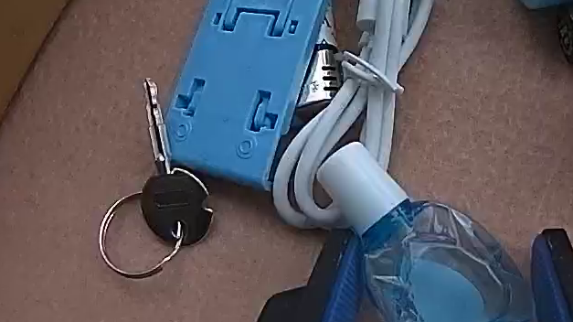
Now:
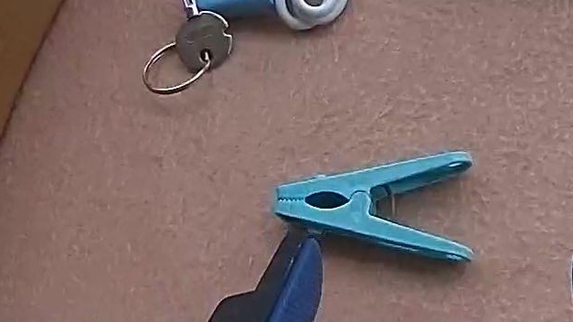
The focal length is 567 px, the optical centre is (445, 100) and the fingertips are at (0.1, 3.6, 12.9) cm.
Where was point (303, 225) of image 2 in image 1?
out of view
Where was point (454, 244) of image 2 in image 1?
out of view
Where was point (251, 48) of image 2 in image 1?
[237, 236]
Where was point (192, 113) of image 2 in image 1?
[155, 303]
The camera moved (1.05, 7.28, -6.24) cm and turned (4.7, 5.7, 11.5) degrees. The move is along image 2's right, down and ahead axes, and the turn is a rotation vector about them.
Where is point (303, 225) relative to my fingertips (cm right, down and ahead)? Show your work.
Match in image 1: out of view, so can't triangulate
Depth by eye ≈ 15.0 cm
Right of the camera ≈ -3.9 cm
Down from the camera ≈ 3.4 cm
From the fingertips = (right, down, depth) − fingertips = (-3.9, 3.4, 15.0) − (0.1, 3.6, 12.9) = (-4.0, -0.2, 2.1) cm
Between the fingers? no
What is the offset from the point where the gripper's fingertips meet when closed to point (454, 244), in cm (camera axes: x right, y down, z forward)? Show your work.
Match in image 1: out of view, so can't triangulate
Depth by eye ≈ 14.3 cm
Right of the camera = (x − centre x) × depth / focal length = (454 − 445) × 14.3 / 567 = 0.2 cm
Down from the camera = (y − centre y) × depth / focal length = (244 − 100) × 14.3 / 567 = 3.6 cm
From the fingertips = (right, down, depth) − fingertips = (0.2, 3.6, 14.3) − (0.1, 3.6, 12.9) = (0.1, 0.0, 1.4) cm
Between the fingers? maybe
